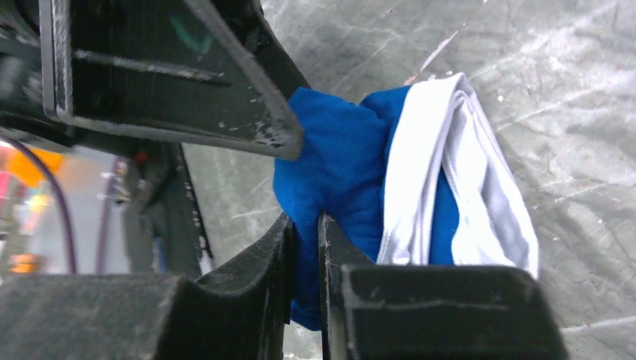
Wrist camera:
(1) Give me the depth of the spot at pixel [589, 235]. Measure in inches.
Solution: Roughly 4.2 inches.
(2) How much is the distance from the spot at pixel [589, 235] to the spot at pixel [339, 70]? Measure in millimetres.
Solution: Roughly 155 millimetres.
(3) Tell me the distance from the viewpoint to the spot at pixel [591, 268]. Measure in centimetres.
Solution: Roughly 10.6 centimetres.
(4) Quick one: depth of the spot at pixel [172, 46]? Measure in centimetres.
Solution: Roughly 11.3 centimetres.
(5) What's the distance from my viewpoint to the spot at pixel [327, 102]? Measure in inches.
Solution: Roughly 5.7 inches.
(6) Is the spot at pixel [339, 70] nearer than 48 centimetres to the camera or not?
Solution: Yes.
